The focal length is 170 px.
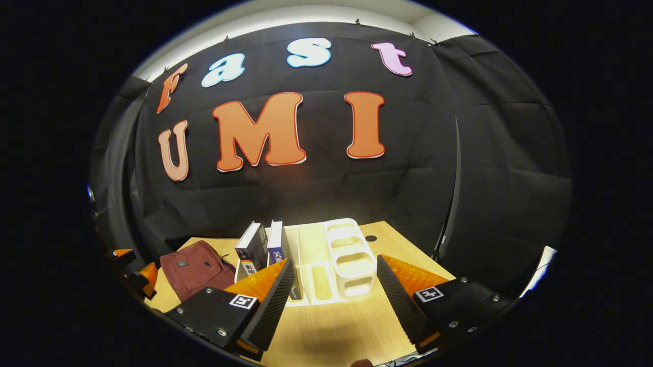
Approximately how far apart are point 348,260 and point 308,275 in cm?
18.0

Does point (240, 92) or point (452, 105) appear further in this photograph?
point (452, 105)

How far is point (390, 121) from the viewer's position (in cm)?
66.1

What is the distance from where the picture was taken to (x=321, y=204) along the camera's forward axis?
27.85 inches

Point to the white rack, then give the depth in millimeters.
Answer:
(349, 255), 372 millimeters

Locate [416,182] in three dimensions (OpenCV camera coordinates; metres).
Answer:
(0.471, -0.030, 0.774)

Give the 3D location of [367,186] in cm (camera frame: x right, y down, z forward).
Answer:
(18.5, -0.5, 72.8)

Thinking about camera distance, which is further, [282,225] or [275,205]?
[275,205]

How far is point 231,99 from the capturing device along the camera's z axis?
506mm

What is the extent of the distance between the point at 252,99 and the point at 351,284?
792 millimetres

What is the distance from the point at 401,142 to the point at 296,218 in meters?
0.636

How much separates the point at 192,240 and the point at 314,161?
83.9 cm

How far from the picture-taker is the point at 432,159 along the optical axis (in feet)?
2.471

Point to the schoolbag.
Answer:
(196, 268)

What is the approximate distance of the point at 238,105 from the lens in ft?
1.652

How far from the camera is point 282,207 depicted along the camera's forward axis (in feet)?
2.235

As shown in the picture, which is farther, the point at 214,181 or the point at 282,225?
the point at 214,181

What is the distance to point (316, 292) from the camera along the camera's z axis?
38.4cm

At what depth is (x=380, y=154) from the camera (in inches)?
27.11
